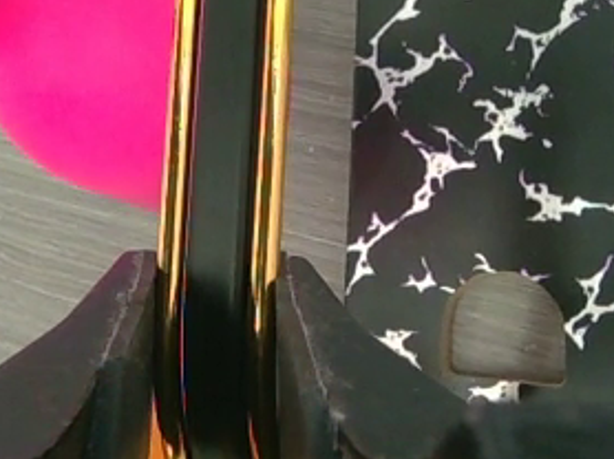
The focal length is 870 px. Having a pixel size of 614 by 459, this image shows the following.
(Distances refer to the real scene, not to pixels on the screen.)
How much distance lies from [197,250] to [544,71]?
0.925ft

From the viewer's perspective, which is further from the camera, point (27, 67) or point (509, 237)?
point (509, 237)

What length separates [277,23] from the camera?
134 millimetres

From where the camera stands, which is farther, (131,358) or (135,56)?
(135,56)

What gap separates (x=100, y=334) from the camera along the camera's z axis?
103 millimetres

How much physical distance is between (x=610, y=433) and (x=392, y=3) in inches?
15.29

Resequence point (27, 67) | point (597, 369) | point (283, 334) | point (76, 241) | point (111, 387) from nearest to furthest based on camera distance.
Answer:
point (111, 387)
point (283, 334)
point (27, 67)
point (597, 369)
point (76, 241)

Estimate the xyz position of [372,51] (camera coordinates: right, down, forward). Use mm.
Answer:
(30, -84, 408)

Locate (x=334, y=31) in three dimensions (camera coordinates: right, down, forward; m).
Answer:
(0.013, -0.100, 0.435)

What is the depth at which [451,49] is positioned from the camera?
1.290 ft

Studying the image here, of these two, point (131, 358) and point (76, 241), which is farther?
point (76, 241)

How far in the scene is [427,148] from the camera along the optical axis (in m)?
0.393

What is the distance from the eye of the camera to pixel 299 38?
443 millimetres

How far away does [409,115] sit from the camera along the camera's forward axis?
397 mm

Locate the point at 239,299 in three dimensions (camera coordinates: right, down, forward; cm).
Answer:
(-1.0, 1.0, 13.0)

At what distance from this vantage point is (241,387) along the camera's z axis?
0.130 meters

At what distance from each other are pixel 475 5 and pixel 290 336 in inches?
12.24

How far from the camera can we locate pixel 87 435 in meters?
0.079

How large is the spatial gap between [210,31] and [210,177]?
23 mm

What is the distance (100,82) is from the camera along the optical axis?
0.227 metres

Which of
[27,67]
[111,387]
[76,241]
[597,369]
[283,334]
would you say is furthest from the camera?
[76,241]

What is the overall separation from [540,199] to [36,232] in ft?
0.915

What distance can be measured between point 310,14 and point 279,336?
1.112 feet
